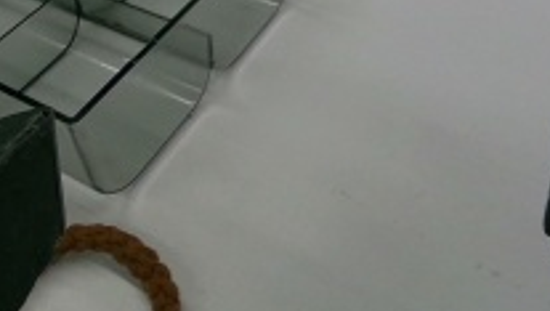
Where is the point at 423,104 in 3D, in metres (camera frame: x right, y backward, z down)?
(0.052, -0.206, -0.018)

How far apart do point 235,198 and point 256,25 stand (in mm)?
74

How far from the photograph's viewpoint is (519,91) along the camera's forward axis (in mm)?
210

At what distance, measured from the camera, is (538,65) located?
0.22 meters

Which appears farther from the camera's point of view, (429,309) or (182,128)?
(182,128)

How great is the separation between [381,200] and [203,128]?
0.06 m

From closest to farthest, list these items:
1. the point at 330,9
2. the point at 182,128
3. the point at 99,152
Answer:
1. the point at 99,152
2. the point at 182,128
3. the point at 330,9

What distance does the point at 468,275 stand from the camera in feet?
0.55

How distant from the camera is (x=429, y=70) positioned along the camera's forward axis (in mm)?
216

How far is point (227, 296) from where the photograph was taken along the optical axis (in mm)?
163

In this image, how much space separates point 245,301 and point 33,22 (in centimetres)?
13.7

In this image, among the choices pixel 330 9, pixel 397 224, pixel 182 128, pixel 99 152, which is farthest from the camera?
pixel 330 9

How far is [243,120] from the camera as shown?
0.658 ft

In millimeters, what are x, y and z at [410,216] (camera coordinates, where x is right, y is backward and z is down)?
(41, -179, 18)

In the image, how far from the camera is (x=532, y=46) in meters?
0.22

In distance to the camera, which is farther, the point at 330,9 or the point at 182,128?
the point at 330,9

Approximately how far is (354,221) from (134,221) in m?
0.07

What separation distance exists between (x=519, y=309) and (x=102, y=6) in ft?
0.55

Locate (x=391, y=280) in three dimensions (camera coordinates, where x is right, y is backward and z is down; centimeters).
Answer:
(3.2, -16.7, 3.4)

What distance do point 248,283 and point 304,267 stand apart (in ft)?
0.05

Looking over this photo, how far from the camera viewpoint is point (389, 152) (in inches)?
7.60

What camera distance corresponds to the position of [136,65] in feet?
0.51

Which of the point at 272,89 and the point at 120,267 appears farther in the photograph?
the point at 272,89
